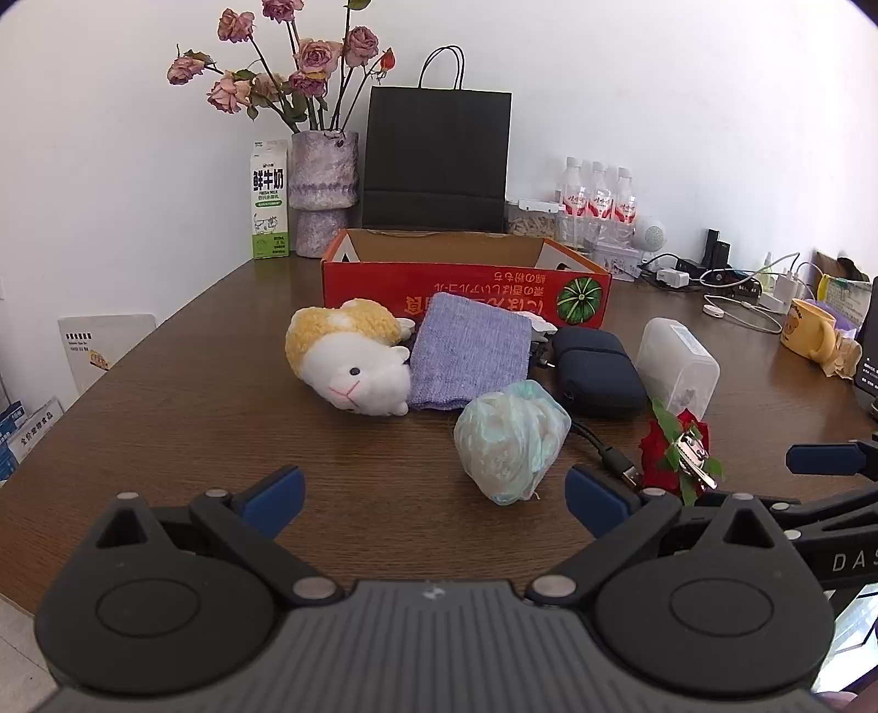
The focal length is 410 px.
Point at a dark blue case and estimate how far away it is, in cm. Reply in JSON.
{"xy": [597, 370], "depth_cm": 31.5}
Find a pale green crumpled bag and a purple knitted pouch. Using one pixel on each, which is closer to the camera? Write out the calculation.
Pale green crumpled bag: at (510, 439), depth ≈ 20.6 cm
Purple knitted pouch: at (470, 351), depth ≈ 32.6 cm
Compare the depths: 20.6 < 32.6
Closer to the camera: pale green crumpled bag
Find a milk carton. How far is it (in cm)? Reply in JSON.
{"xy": [269, 199], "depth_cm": 68.2}
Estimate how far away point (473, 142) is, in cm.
64.0
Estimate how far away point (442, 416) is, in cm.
29.8
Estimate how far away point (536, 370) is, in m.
0.368
